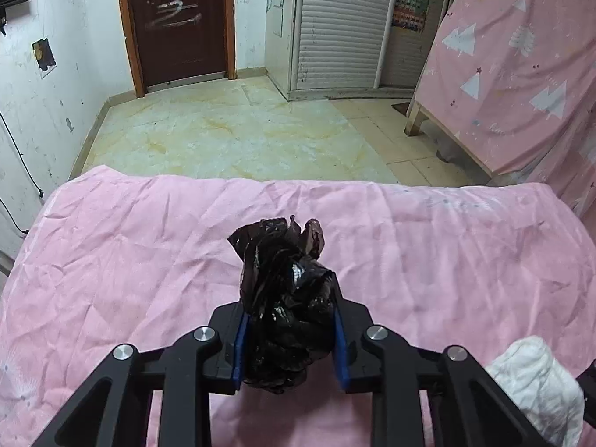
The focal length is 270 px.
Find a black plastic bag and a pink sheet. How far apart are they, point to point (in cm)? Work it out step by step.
Black plastic bag: pixel (287, 299), depth ≈ 9.2 cm
Pink sheet: pixel (121, 257), depth ≈ 13.9 cm
Offset across the image ≈ 10.1 cm
Depth offset = 13.9 - 9.2 = 4.7 cm
Total distance = √(offset across the image² + depth offset²) = √(10.1² + 4.7²) = 11.1 cm
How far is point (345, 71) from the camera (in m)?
1.788
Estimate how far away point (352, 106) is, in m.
1.876
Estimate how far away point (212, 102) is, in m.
1.824
